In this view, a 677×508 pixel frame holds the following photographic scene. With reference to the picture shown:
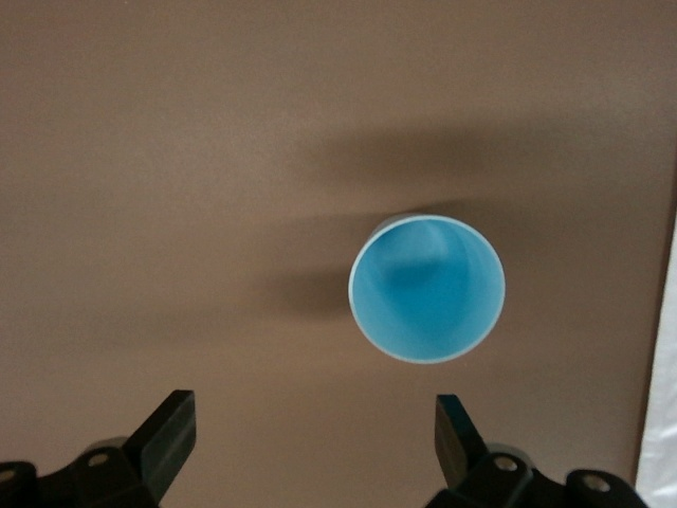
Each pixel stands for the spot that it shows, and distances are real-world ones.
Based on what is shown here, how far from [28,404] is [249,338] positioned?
0.19 metres

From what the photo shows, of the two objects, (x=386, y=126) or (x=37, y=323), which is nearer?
(x=386, y=126)

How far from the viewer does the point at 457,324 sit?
233 millimetres

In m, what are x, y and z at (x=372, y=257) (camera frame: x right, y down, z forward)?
(0.022, -0.001, 0.287)

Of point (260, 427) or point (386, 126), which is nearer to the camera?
point (386, 126)

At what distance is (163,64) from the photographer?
262 mm

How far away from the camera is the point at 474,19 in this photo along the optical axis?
25.0 cm

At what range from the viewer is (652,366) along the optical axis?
0.30 meters

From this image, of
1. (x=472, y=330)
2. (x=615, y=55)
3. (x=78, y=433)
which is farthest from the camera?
(x=78, y=433)

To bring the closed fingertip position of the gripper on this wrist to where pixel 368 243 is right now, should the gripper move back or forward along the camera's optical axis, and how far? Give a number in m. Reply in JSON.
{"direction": "forward", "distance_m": 0.041}

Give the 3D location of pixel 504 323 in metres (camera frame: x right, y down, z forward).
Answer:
(0.118, 0.047, 0.297)

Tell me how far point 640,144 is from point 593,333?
13.4cm

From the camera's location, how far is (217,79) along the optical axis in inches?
10.37

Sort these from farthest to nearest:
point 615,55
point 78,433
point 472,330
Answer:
point 78,433 → point 615,55 → point 472,330

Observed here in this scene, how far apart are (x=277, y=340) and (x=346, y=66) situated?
0.642 feet

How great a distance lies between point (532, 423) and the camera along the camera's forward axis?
0.32 m

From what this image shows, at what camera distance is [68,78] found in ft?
0.87

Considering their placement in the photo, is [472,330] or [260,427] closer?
[472,330]

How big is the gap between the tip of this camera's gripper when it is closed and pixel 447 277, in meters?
0.15

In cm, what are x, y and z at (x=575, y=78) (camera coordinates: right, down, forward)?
(14.8, -11.3, 25.6)

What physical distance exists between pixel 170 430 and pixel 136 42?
0.24 meters

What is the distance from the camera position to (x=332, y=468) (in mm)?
333

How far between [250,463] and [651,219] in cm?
35.0

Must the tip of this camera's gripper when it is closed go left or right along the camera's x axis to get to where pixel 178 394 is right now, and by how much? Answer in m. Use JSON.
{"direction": "left", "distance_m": 0.048}

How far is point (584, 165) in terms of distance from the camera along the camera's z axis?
269mm

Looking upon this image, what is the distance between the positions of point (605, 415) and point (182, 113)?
0.38 m

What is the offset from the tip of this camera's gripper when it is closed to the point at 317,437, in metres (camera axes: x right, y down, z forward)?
(-0.009, 0.081, 0.162)
